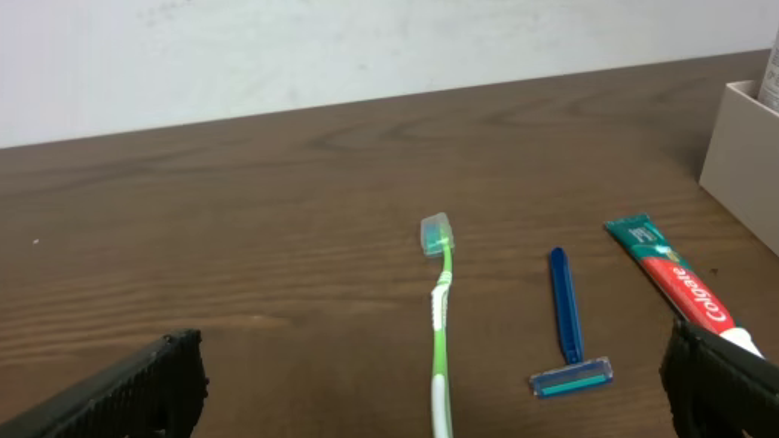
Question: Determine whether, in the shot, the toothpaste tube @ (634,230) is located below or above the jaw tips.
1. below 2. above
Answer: 2

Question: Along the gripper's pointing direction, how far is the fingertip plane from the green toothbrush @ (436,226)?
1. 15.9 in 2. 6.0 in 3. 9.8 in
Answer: 3

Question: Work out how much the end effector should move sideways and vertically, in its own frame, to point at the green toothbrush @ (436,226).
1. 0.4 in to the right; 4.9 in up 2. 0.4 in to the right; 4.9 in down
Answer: 2

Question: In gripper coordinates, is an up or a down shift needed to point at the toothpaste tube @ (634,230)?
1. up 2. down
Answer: 2

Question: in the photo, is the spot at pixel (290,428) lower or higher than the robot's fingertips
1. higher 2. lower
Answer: 2

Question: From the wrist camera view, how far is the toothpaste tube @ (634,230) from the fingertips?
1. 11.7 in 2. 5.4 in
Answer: 1

